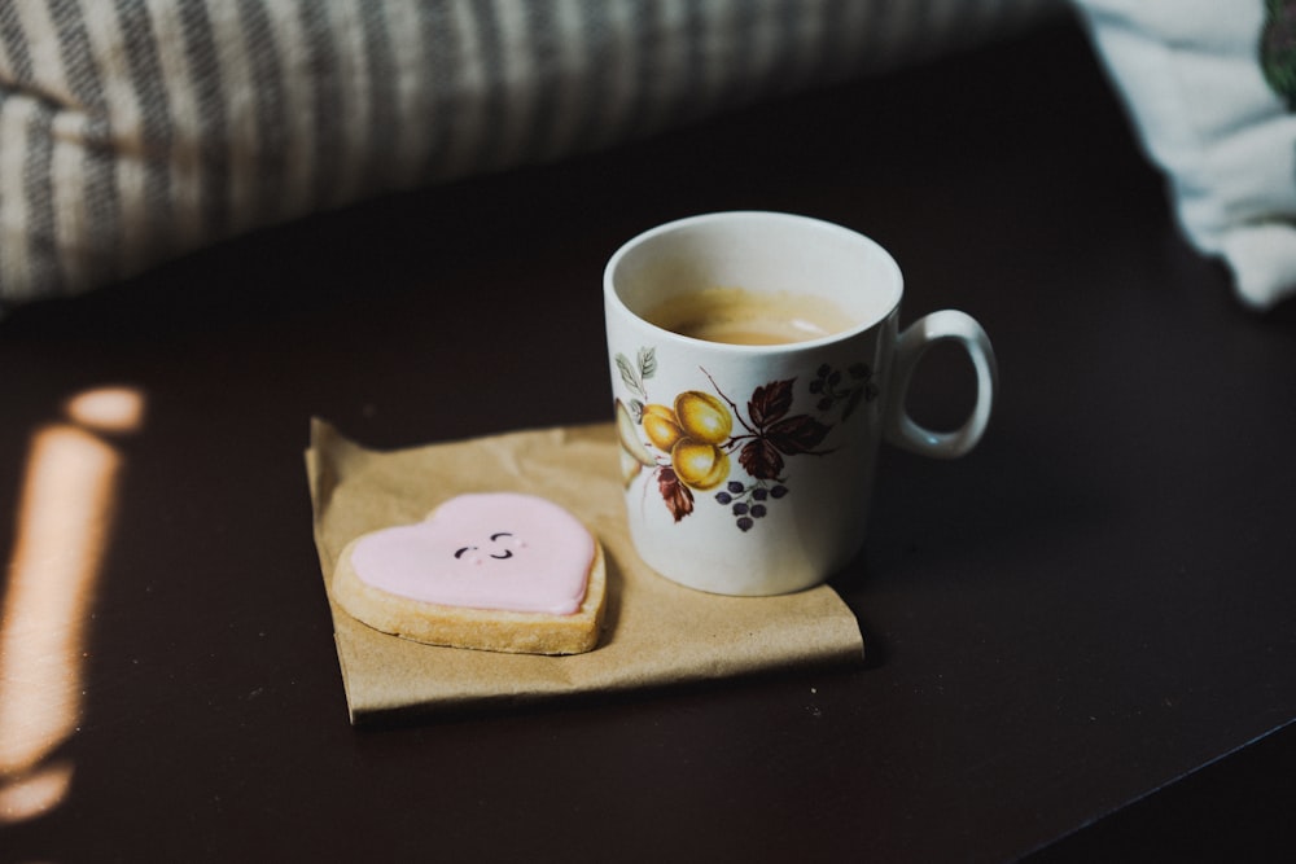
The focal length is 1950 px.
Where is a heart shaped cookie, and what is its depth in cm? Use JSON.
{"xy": [480, 578], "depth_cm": 50.6}
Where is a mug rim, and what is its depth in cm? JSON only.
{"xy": [766, 218], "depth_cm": 54.9}
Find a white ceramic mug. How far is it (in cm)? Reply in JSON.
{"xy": [767, 407], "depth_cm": 49.2}
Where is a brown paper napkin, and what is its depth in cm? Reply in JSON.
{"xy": [633, 610], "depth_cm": 51.7}
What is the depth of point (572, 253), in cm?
70.8
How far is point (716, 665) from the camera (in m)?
0.498
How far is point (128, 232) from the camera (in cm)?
62.9
